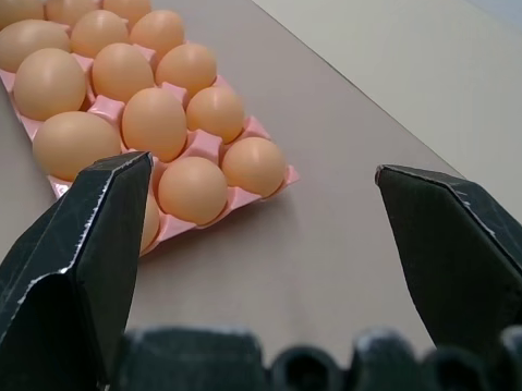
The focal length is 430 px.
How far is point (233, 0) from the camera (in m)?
0.485
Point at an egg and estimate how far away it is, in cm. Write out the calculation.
Position in the image: (192, 188)
Edge pixels: (161, 180), (226, 198)
Apparent span = sqrt((226 - 161)**2 + (198 - 180)**2) = 67 px
Real span ~ 3.8 cm
Depth = focal length * real span / apparent span = 430 * 3.8 / 67 = 24.4 cm
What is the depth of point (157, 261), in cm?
24.2
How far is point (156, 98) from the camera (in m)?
0.267
